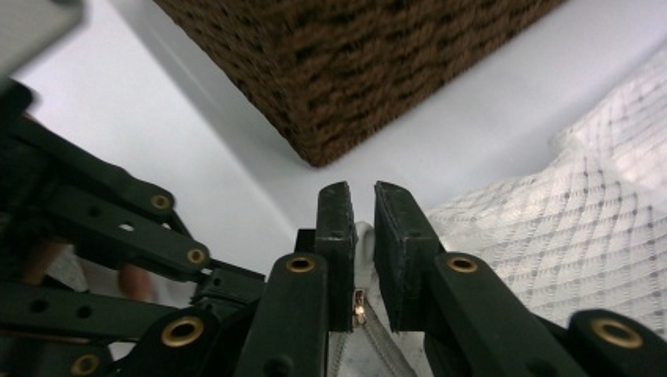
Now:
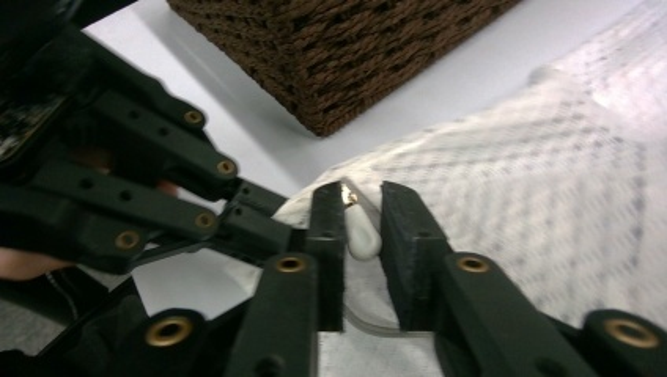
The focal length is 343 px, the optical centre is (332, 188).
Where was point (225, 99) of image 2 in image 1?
[208, 111]
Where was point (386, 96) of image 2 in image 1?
[389, 123]
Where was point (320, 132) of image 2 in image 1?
[316, 164]
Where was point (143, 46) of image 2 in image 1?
[112, 35]
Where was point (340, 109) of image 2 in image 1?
[340, 140]
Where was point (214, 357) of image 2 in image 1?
on the gripper
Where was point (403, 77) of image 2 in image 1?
[410, 105]
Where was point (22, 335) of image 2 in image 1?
out of view
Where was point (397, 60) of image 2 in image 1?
[405, 89]
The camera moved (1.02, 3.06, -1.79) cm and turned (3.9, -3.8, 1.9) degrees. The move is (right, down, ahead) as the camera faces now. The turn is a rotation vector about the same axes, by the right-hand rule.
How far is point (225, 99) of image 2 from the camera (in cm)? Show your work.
Same point in image 1: (208, 111)
Lens distortion: small
Corrected for the turn = (208, 111) rotated by (-3.9, 3.8, -1.9) degrees = (232, 140)
Shift in y = 140 - 99 = 41 px
Pixels from centre = 140 - 188 = -48 px
Depth = (focal length × move down - pixels from centre × move ahead) / shift = (343 × 3.06 - (-48) × (-1.79)) / 41 = (1049.58 - 85.92) / 41 = 963.66 / 41 = 23.5 cm
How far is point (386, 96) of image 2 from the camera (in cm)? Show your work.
Same point in image 1: (389, 123)
Lens distortion: small
Corrected for the turn = (389, 123) rotated by (-3.9, 3.8, -1.9) degrees = (410, 144)
Shift in y = 144 - 96 = 48 px
Pixels from centre = 144 - 188 = -44 px
Depth = (focal length × move down - pixels from centre × move ahead) / shift = (343 × 3.06 - (-44) × (-1.79)) / 48 = (1049.58 - 78.76) / 48 = 970.82 / 48 = 20.2 cm
